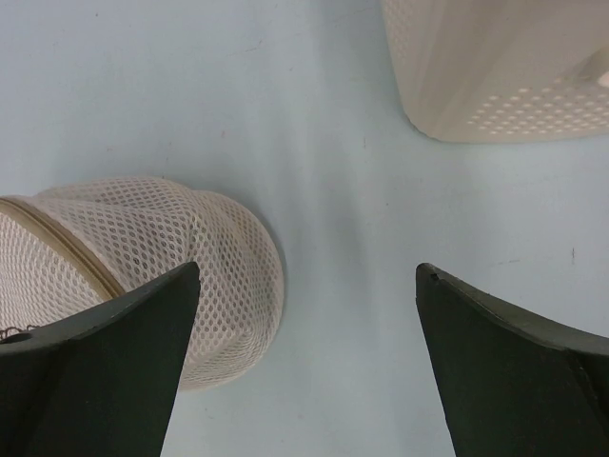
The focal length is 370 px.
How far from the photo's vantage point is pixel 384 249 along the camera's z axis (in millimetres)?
302

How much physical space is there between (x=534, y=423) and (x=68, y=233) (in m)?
0.20

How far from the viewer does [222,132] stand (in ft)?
1.07

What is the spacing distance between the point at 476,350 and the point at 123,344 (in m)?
0.09

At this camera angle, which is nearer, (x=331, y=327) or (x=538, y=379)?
(x=538, y=379)

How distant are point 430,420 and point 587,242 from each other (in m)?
0.18

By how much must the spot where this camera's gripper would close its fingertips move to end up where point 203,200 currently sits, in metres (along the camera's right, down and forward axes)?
(-0.072, -0.038, 0.107)

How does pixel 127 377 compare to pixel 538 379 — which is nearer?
pixel 538 379

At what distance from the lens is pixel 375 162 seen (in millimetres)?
309

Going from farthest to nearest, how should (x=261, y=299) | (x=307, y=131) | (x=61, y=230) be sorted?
(x=307, y=131), (x=261, y=299), (x=61, y=230)

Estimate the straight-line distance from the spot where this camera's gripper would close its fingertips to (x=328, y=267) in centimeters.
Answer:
15.8

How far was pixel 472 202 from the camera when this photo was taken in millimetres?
296

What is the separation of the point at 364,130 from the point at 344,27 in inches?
3.74

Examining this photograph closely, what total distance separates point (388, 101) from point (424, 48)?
10.0cm

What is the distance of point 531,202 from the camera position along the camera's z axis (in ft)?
0.95

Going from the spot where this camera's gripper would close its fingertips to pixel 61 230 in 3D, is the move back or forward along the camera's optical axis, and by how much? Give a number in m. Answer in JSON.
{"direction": "forward", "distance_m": 0.027}

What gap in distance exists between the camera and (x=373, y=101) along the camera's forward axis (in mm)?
313

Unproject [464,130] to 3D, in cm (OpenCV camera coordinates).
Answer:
(10.8, -6.9, 25.6)

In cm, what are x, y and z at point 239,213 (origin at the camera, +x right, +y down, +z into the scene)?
(-5.5, -1.4, 29.6)

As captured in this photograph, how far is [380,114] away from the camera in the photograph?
312mm

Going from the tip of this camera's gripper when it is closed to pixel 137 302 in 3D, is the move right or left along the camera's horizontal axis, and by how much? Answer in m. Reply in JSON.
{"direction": "left", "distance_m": 0.046}

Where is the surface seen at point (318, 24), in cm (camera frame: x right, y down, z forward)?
(0.8, -18.2, 32.4)

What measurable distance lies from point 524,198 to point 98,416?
30.8 centimetres

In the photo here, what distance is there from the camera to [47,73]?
0.35m

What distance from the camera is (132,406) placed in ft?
0.31

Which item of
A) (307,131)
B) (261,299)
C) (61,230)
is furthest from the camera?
(307,131)
